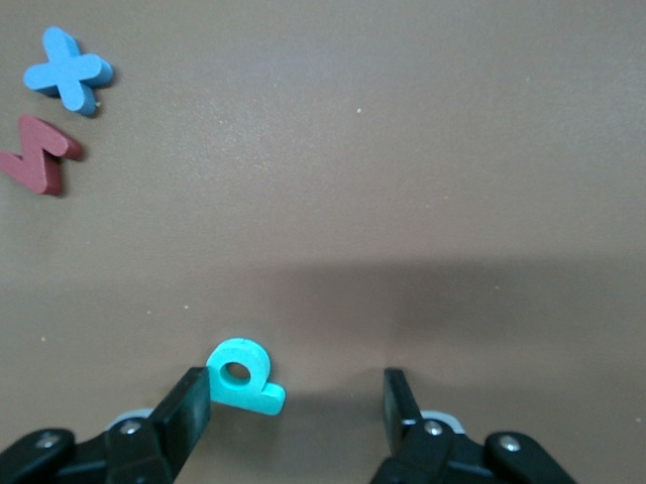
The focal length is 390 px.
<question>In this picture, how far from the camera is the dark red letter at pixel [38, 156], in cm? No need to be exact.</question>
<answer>15</answer>
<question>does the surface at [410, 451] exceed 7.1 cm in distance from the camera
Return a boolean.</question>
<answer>true</answer>
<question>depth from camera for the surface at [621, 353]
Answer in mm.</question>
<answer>148</answer>
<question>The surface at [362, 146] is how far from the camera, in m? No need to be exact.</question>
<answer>0.15</answer>
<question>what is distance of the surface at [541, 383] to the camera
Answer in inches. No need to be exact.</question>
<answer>6</answer>
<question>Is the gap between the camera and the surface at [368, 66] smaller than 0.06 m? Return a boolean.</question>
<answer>false</answer>
